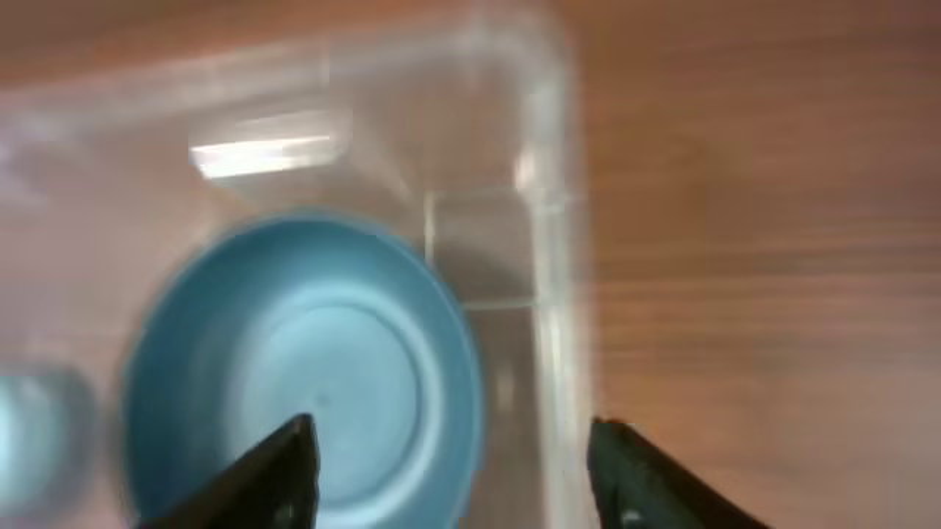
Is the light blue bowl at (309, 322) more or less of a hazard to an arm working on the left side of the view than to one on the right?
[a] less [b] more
b

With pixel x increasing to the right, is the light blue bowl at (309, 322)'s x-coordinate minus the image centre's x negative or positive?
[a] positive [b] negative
b

